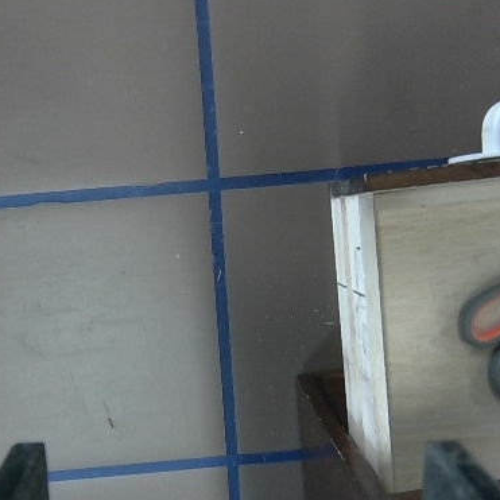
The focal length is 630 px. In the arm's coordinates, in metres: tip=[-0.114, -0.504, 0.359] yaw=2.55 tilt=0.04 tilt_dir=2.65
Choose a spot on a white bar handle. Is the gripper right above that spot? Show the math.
White bar handle: at (495, 142)
Where the gripper would land: (196, 254)
Gap right in the picture ≈ 0.162 m
Gap up in the picture ≈ 0.080 m
Picture right, in the arm's axes = (cos(yaw), sin(yaw)) = (cos(2.55), sin(2.55)) = (-0.830, 0.558)
Picture up, in the arm's axes = (-sin(yaw), cos(yaw)) = (-0.558, -0.830)
Move = gap right · picture right + gap up · picture up = 0.162 · (-0.830, 0.558) + 0.080 · (-0.558, -0.830) = (-0.179, 0.024) m
Goal = tip + move = (-0.114, -0.504) + (-0.179, 0.024) = (-0.293, -0.480) m
Distance to move = √((-0.179)² + 0.024²) = 0.181 m
Lined up (within 0.02 m)? 0.181 ≥ 0.02, so no
